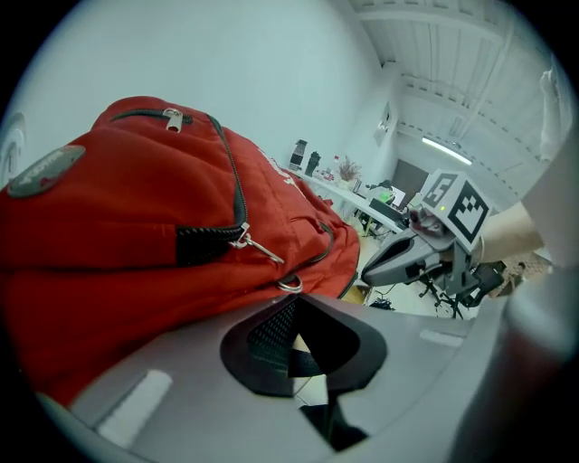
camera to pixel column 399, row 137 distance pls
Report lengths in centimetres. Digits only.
275.9
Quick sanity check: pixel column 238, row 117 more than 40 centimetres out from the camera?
Yes
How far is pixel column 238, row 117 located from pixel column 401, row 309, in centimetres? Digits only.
241.9
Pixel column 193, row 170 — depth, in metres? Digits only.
0.062
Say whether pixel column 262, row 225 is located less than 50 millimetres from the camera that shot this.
No
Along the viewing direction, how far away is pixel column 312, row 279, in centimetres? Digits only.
15.7
